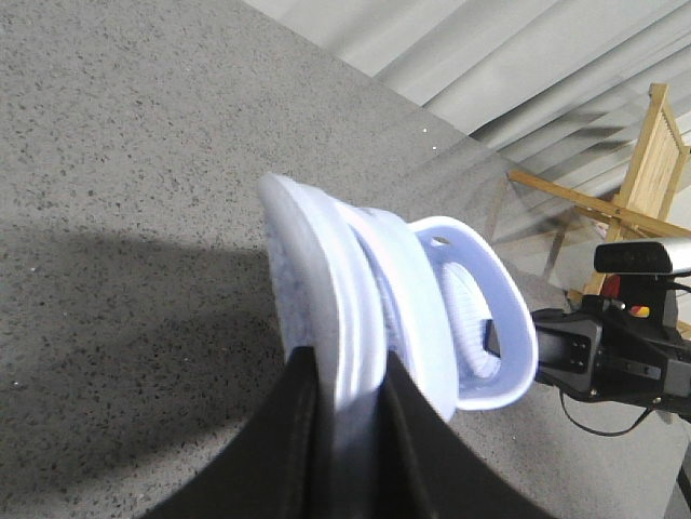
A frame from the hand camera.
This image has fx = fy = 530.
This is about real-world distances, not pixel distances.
The estimated distance from pixel <176, 95> to pixel <522, 118> is 0.71 meters.
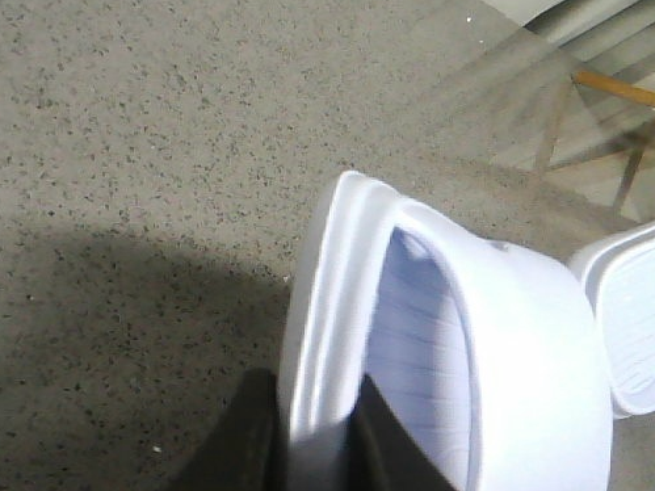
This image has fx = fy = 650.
The estimated distance from pixel <82, 314> to pixel <584, 135> is 0.78 meters.
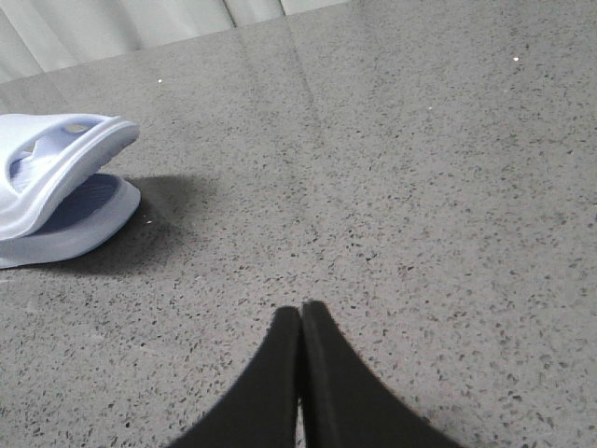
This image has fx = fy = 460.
The estimated distance from pixel <201, 397> to pixel <104, 32> is 0.65 meters.
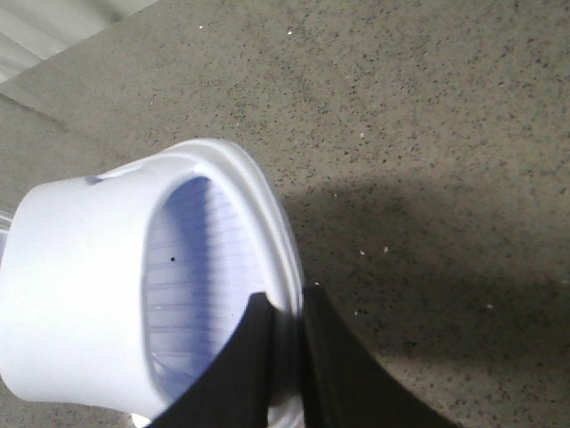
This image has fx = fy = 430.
The estimated distance from pixel <486, 204> to pixel <413, 25> is 0.15 meters.
